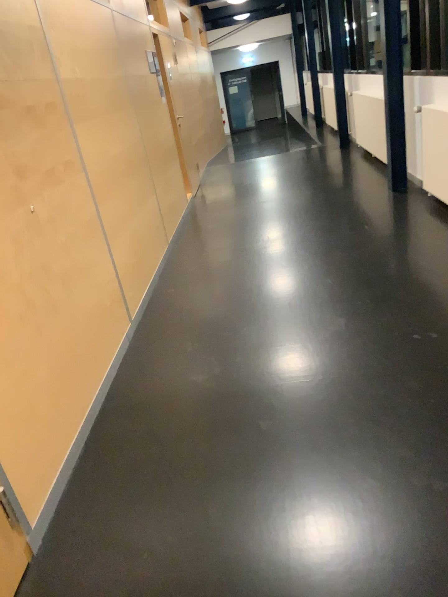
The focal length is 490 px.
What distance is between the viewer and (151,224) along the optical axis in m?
4.17

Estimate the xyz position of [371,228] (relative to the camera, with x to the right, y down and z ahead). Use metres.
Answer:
(1.25, -0.54, 4.16)

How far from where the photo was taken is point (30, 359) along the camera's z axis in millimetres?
1894

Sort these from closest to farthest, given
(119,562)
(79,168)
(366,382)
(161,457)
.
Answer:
(119,562) → (161,457) → (366,382) → (79,168)

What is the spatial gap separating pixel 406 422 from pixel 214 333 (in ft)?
4.29

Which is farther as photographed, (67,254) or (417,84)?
(417,84)

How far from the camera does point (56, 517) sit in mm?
1879

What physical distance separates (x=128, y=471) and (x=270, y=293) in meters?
1.67

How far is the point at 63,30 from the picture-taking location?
2770 millimetres

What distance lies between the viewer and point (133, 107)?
416 centimetres

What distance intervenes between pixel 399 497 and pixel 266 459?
1.69 ft

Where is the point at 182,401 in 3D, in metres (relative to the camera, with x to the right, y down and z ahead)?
(-0.20, 0.54, 2.42)

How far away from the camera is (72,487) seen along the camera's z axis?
202cm

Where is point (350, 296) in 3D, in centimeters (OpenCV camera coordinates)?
(80, 3, 310)

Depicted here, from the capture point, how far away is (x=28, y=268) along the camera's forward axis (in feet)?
6.51

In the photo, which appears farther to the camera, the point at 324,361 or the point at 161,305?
the point at 161,305

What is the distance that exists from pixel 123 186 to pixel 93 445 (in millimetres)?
1915

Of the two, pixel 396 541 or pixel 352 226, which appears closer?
pixel 396 541

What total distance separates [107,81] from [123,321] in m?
1.72

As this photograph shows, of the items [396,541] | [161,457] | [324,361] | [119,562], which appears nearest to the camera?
[396,541]

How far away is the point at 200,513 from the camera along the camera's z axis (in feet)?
5.82

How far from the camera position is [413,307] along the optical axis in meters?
2.81

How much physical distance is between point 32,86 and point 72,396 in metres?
1.45
